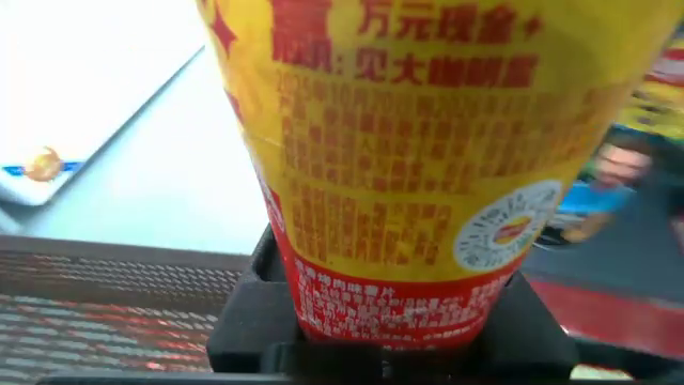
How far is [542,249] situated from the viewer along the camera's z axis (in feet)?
0.943

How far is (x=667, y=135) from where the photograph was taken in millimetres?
205

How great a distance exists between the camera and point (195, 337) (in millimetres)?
390

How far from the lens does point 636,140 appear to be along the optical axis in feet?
0.693

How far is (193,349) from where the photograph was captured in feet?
1.253
